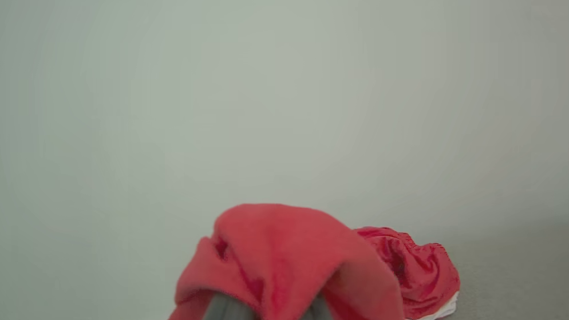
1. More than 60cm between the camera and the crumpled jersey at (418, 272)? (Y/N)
N.
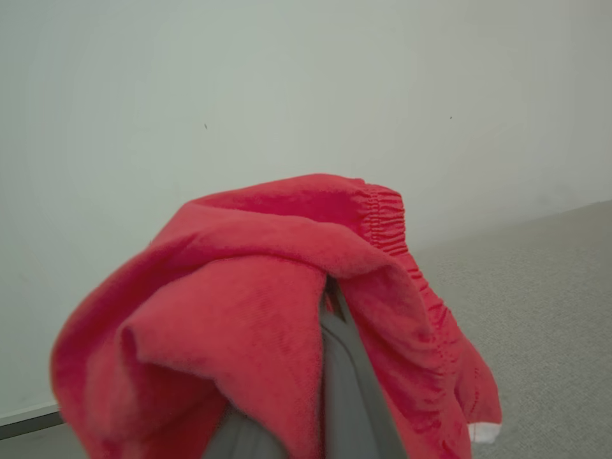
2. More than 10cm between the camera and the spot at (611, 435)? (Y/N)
Y.
